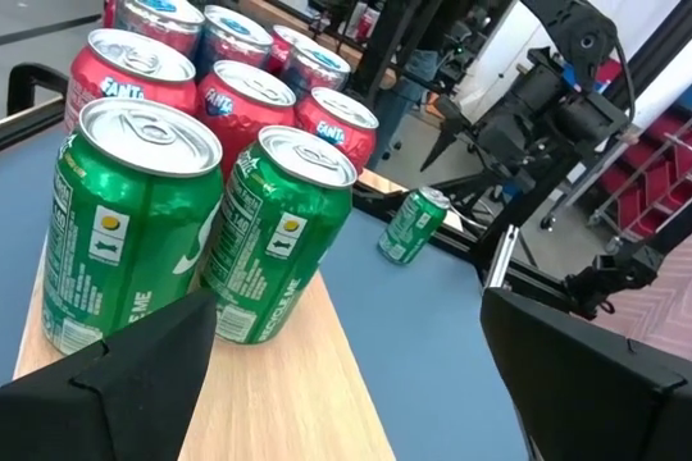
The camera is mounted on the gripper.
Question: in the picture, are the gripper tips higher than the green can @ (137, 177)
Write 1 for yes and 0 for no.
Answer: 0

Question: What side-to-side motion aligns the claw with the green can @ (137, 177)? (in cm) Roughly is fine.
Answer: 8 cm left

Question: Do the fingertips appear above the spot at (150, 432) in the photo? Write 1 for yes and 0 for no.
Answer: 1

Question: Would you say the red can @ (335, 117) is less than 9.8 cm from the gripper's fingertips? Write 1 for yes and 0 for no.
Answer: 0

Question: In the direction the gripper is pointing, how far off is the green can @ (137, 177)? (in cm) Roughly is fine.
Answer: 6 cm

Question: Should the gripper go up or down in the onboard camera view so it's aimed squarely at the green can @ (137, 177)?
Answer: up

